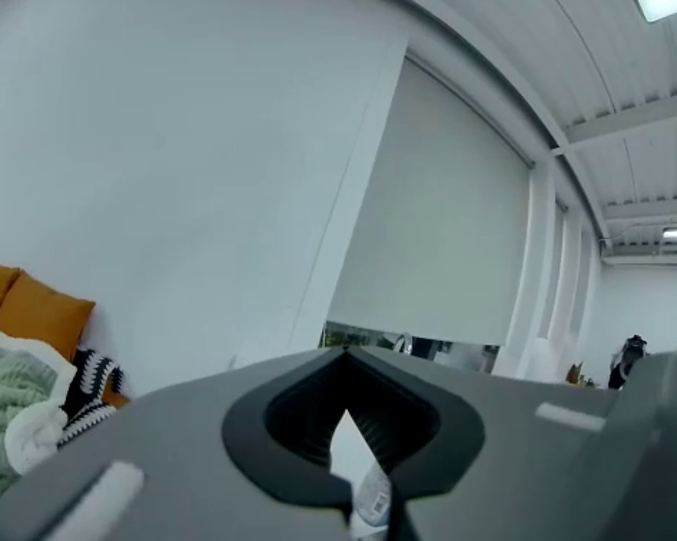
> I want to know how far pixel column 255, row 209 is from the camera.
A: 95.2 cm
B: 60.6 cm
C: 24.5 cm
D: 38.5 cm
B
> What's the camera's distance to pixel column 344, row 116?
A: 7.8 cm
B: 32.6 cm
C: 15.9 cm
D: 66.6 cm
D
> Give the depth of pixel column 405, row 252 relative to the camera.
A: 22.2 cm
B: 46.9 cm
C: 10.5 cm
D: 99.2 cm
D
> How much deeper does pixel column 480, row 361 sit in the image than pixel column 475, row 304?
A: 33.2 cm
B: 57.1 cm
C: 19.3 cm
B
> What's the camera's distance to pixel column 418, row 82?
A: 13.8 cm
B: 94.6 cm
C: 26.2 cm
D: 49.8 cm
B
